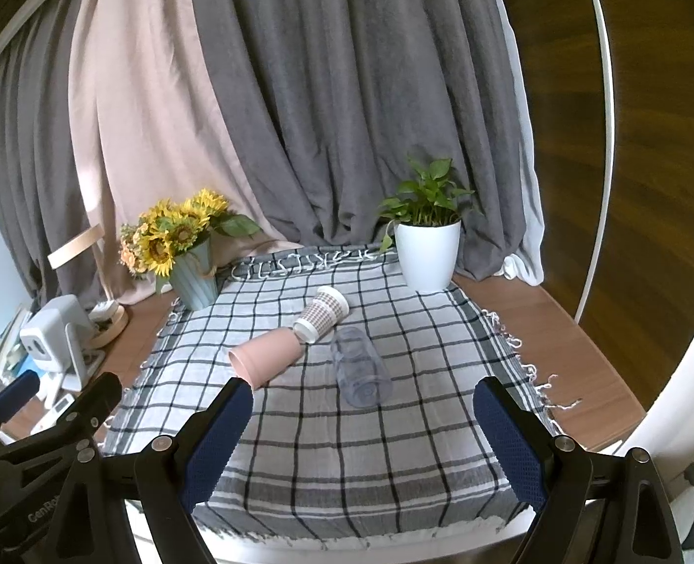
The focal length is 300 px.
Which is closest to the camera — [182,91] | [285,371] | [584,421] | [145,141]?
[584,421]

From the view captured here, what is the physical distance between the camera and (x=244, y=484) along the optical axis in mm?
300

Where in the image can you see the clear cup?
(362, 373)

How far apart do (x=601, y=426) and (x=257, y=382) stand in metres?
0.521

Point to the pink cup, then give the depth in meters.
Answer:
(264, 355), 0.438 meters

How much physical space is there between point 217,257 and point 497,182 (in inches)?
27.49

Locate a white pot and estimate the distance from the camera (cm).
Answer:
(427, 250), 57.2 cm

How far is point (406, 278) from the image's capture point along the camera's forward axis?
653 mm

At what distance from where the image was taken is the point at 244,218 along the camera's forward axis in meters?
0.697

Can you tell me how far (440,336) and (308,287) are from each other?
338mm

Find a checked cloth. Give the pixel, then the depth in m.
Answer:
(358, 451), 0.335 m

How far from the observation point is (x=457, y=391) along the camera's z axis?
394 millimetres

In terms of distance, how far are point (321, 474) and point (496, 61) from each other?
29.71 inches

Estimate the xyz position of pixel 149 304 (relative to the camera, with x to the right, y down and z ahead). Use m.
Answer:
(-0.585, 0.059, 0.759)

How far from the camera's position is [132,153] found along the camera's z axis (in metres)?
0.581

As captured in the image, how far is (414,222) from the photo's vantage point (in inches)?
23.01

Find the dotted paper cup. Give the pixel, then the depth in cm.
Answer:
(322, 313), 52.7 cm

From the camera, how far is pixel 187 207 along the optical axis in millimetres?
601

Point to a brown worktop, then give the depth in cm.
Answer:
(530, 313), 52.6 cm

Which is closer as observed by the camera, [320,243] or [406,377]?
[406,377]

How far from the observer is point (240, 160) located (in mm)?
705

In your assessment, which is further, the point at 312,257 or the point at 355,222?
the point at 312,257

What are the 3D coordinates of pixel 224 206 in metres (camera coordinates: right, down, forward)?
(-0.288, -0.179, 0.656)
